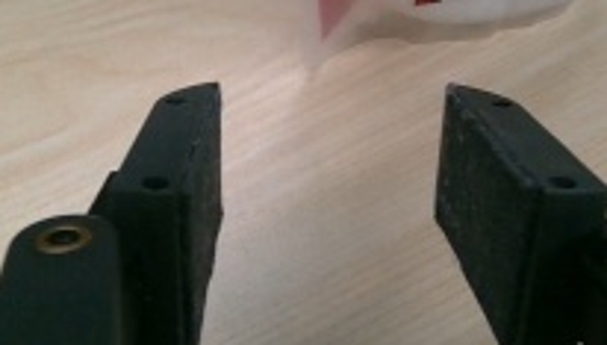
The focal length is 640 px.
greater camera distance (pixel x=419, y=110, pixel x=596, y=187): Pixel x=419, y=110.
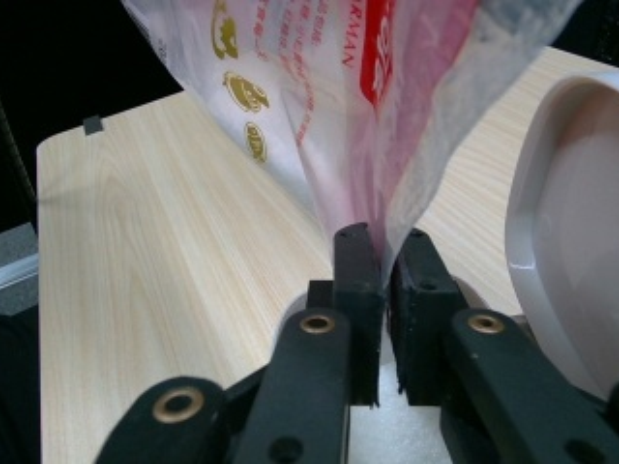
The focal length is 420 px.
greater camera distance (pixel x=80, y=215, pixel x=45, y=403): Pixel x=80, y=215.
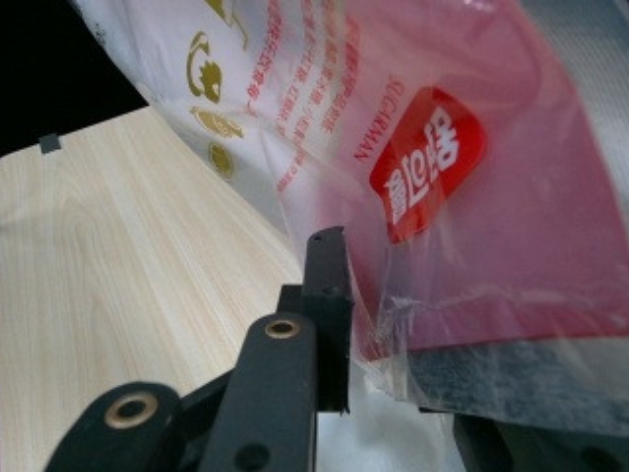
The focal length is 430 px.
greater camera distance (pixel x=50, y=378, pixel x=612, y=386): Pixel x=50, y=378.
